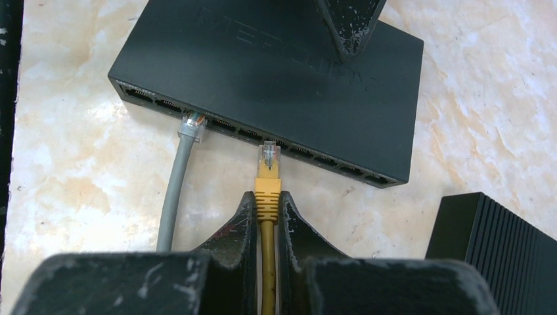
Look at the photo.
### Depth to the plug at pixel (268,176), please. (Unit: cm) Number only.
14.4

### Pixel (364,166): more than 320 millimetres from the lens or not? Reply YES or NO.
NO.

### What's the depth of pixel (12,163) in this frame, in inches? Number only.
5.1

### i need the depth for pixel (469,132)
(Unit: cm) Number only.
20.8

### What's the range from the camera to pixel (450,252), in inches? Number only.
6.2

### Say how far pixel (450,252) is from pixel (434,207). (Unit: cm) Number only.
3.4

